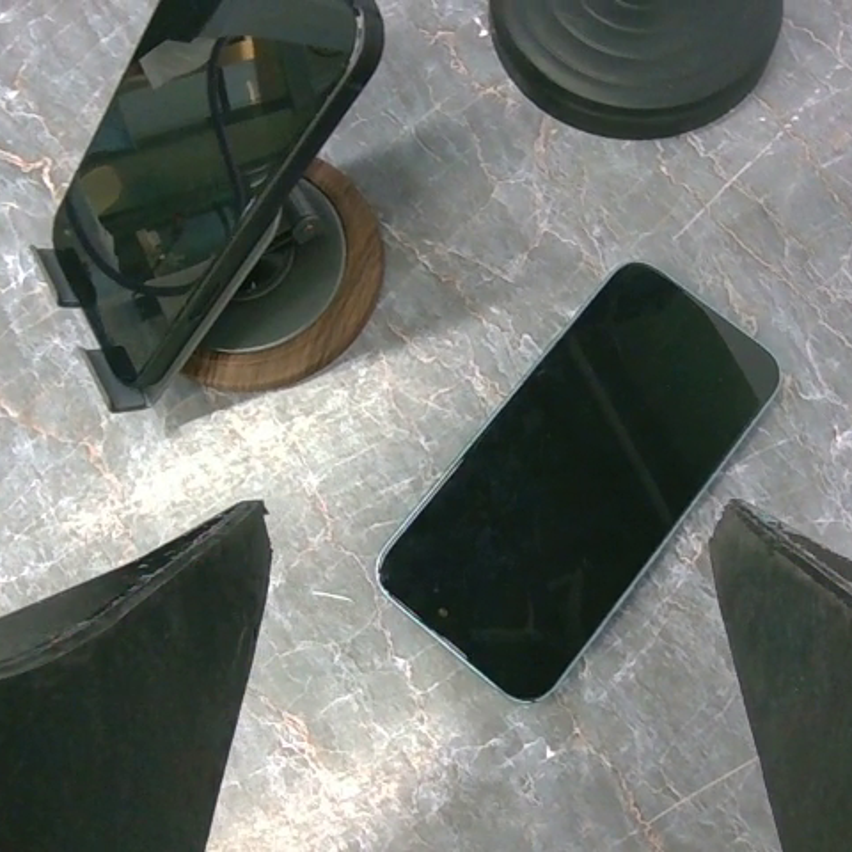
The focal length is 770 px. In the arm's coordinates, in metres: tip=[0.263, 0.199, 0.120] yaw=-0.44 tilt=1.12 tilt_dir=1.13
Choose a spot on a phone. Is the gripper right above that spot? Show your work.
Phone: pixel (531, 540)
Where the gripper would land: (490, 552)
Error right in the image ≈ 0.014 m
Error up in the image ≈ 0.003 m
Image right, in the arm's axes = (cos(yaw), sin(yaw)) = (cos(-0.44), sin(-0.44)) = (0.905, -0.426)
Image up, in the arm's axes = (-sin(yaw), cos(yaw)) = (0.426, 0.905)
Move = error right × image right + error up × image up = 0.014 × (0.905, -0.426) + 0.003 × (0.426, 0.905) = (0.014, -0.003) m
Goal = tip + move = (0.263, 0.199) + (0.014, -0.003) = (0.277, 0.196) m
Distance to move = √(0.014² + (-0.003)²) = 0.014 m
Lined up (within 0.02 m)? 0.014 < 0.02, so yes
